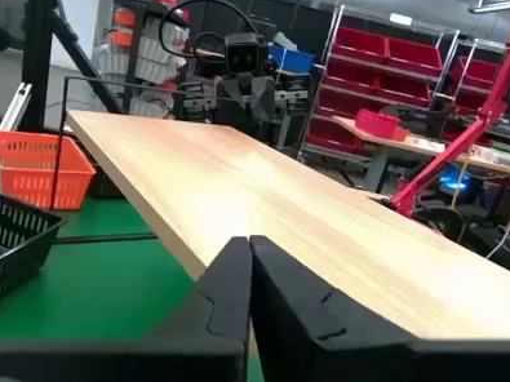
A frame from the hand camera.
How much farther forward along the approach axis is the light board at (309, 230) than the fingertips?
122 mm.
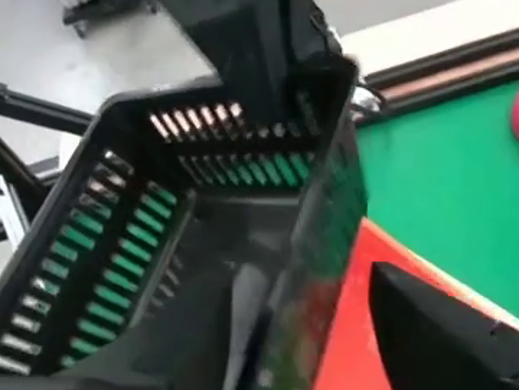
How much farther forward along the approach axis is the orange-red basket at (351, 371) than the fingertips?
126 mm.
